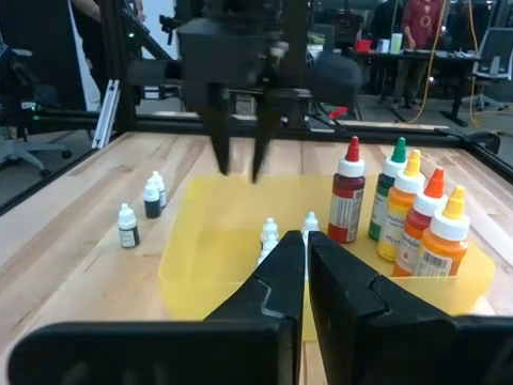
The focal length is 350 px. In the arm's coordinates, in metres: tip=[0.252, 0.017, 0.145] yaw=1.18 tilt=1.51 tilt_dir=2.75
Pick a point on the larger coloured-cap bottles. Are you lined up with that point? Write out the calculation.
Larger coloured-cap bottles: pixel (405, 205)
Going straight down, the gripper lands: below the picture
Gap right in the picture ≈ 0.114 m
Gap up in the picture ≈ 0.210 m
Picture right, in the arm's axes = (cos(yaw), sin(yaw)) = (cos(1.18), sin(1.18)) = (0.381, 0.925)
Picture up, in the arm's axes = (-sin(yaw), cos(yaw)) = (-0.925, 0.381)
Move = gap right * picture right + gap up * picture up = 0.114 * (0.381, 0.925) + 0.210 * (-0.925, 0.381) = (-0.151, 0.185) m
Goal = tip + move = (0.252, 0.017) + (-0.151, 0.185) = (0.101, 0.202) m
Distance to move = sqrt((-0.151)^2 + 0.185^2) = 0.239 m
Lined up (within 0.02 m)? 0.239 >= 0.02, so no
